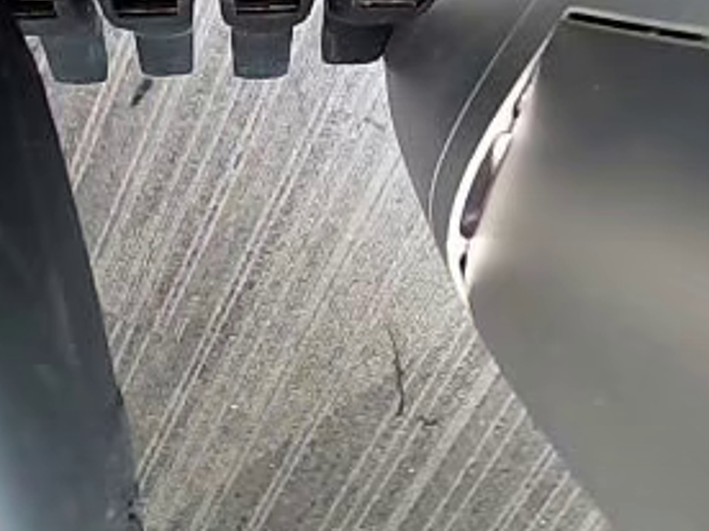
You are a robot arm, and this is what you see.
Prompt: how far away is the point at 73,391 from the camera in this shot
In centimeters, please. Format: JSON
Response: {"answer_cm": 6.3}

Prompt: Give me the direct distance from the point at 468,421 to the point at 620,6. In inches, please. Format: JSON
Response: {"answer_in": 23.8}

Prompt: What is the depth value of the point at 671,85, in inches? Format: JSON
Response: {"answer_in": 5.2}

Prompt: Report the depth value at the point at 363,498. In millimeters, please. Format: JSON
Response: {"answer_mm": 745}

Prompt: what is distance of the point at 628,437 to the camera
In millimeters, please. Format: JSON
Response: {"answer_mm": 126}

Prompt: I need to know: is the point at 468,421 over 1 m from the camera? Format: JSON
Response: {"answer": false}

